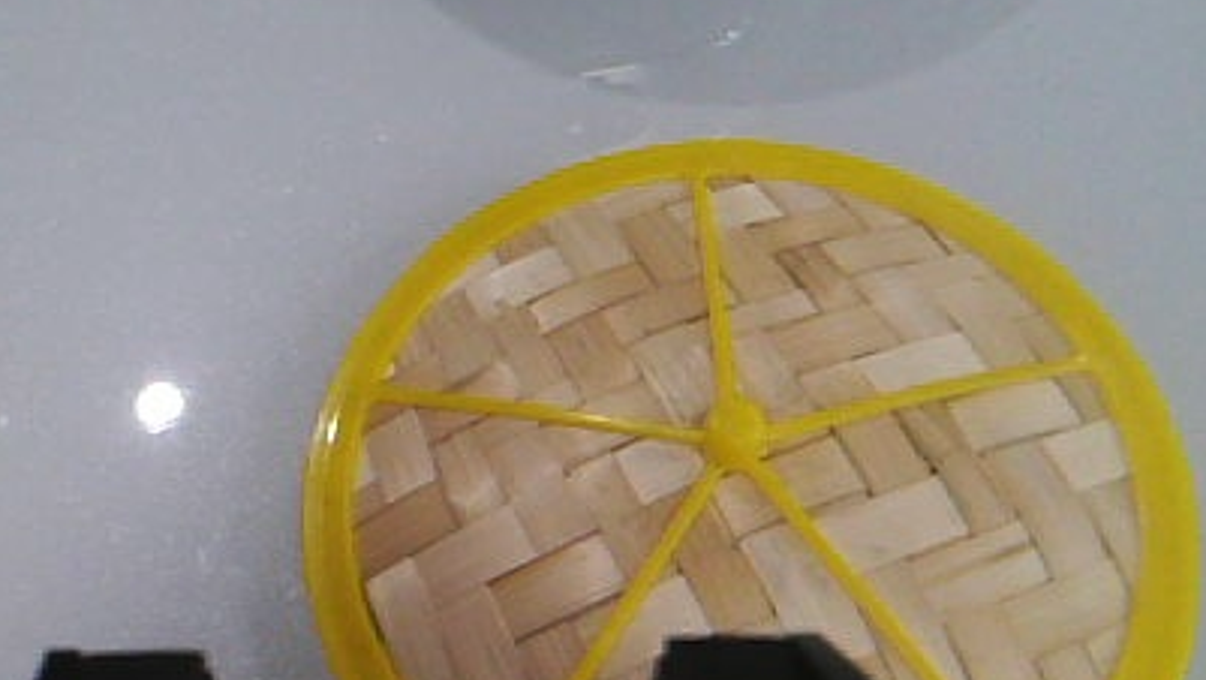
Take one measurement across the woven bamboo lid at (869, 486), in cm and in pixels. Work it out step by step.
Actual size ≈ 22.2 cm
Endpoints: (319, 622), (1169, 413)
Size in the image = √((1169 - 319)² + (622 - 413)²) = 875 px
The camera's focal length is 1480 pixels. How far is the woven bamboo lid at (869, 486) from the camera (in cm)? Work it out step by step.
Depth = focal length × actual size / size in the image = 1480 × 22.2 / 875 = 37.5 cm
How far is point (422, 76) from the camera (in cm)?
48.5
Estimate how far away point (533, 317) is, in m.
0.401
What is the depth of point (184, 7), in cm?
51.1
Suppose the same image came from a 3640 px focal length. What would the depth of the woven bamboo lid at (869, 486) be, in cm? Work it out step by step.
Depth = focal length × actual size / size in the image = 3640 × 22.2 / 875 = 92.4 cm
